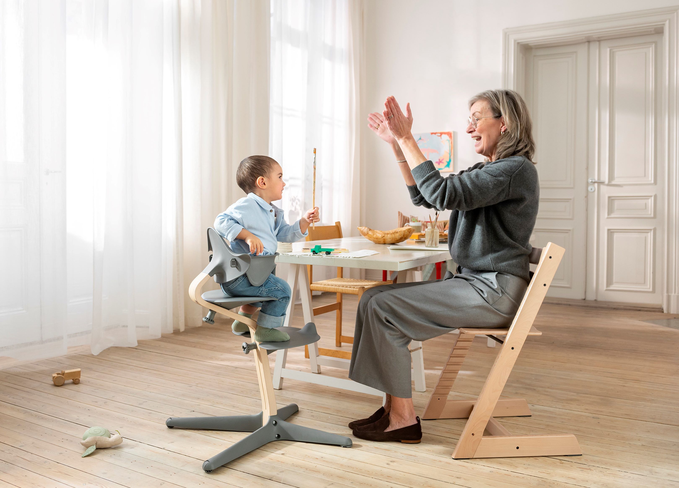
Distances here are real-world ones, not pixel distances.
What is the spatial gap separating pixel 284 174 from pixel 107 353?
222 cm

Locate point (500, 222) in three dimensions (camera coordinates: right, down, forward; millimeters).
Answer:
(553, -73, 1878)

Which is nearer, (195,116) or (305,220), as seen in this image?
(305,220)

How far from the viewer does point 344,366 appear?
252cm

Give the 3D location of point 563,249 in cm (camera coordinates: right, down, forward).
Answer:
(68, 2, 167)

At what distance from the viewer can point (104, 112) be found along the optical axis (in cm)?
310

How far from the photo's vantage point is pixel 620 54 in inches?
189

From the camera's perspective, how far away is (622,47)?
4.80m

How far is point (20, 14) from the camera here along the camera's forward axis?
2664mm

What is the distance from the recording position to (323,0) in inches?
204

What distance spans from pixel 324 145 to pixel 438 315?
3.68m

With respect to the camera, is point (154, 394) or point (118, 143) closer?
point (154, 394)

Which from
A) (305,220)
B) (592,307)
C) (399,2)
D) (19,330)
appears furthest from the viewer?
(399,2)

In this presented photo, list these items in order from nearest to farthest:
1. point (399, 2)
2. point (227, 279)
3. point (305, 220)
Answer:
point (227, 279) < point (305, 220) < point (399, 2)

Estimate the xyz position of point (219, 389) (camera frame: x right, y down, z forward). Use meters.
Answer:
(-0.54, 0.65, 2.45)

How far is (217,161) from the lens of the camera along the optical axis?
3.88 meters

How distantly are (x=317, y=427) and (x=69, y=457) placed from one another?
2.73 ft

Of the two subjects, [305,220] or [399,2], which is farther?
[399,2]

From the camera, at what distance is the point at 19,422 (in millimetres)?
2059

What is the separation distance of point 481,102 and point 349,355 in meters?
1.44

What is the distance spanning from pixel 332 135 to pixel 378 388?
12.6 feet

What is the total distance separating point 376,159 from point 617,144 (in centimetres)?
232

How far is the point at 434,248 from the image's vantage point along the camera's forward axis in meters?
2.42
